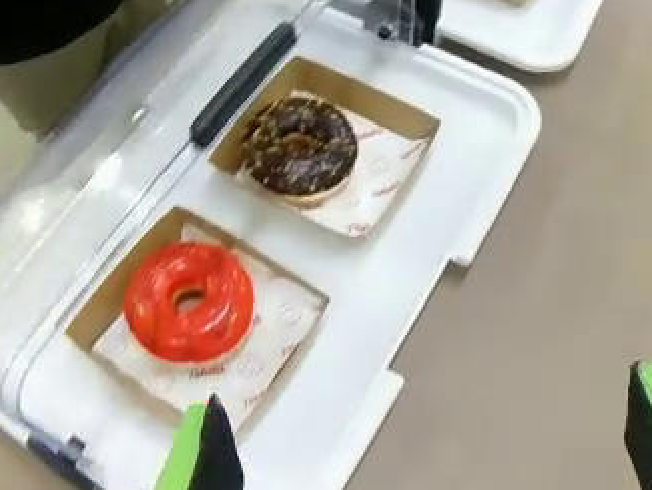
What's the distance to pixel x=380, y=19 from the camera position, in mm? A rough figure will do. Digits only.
606

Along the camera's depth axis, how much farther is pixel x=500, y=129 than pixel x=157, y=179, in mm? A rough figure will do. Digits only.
226

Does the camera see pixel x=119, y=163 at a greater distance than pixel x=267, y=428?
no

